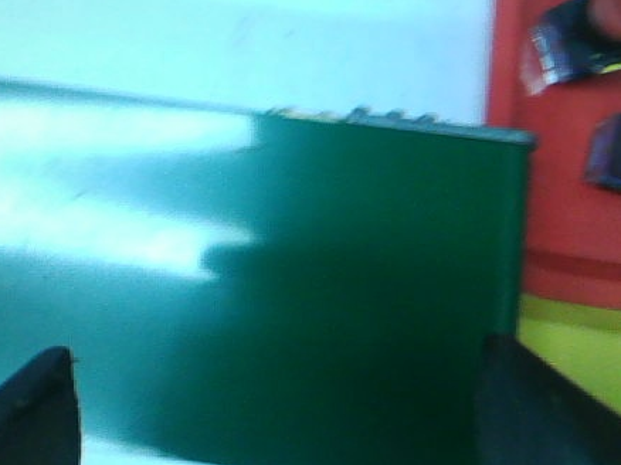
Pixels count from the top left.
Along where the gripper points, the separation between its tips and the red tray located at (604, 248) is 8.9 inches.
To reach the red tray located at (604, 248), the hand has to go right.
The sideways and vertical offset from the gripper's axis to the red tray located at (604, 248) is 6.4 inches to the right and 2.9 inches down.
